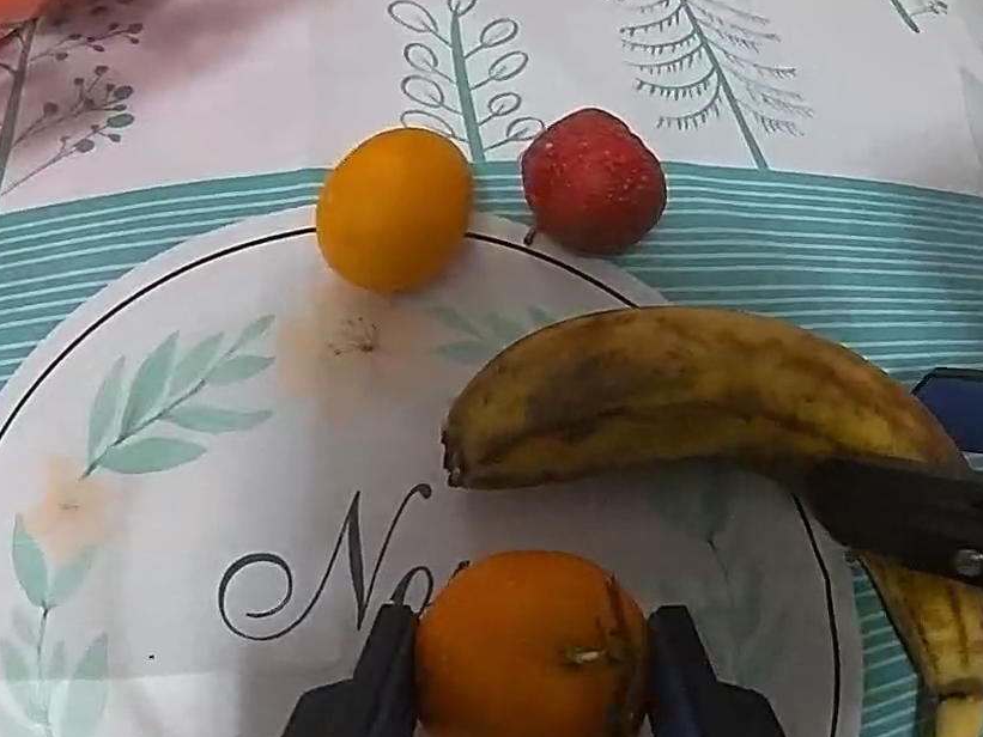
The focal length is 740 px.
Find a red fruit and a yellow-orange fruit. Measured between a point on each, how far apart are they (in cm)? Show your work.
Red fruit: at (593, 196), depth ≈ 14.6 cm
Yellow-orange fruit: at (395, 209), depth ≈ 13.5 cm
Offset across the image ≈ 3.9 cm
Depth offset = 14.6 − 13.5 = 1.1 cm
Straight-line distance = √(offset across the image² + depth offset²) = √(3.9² + 1.1²) = 4.1 cm
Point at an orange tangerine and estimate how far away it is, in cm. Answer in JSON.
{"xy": [532, 670], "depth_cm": 9.9}
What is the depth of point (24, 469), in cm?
12.9
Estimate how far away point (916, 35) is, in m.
0.238
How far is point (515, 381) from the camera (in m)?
0.127
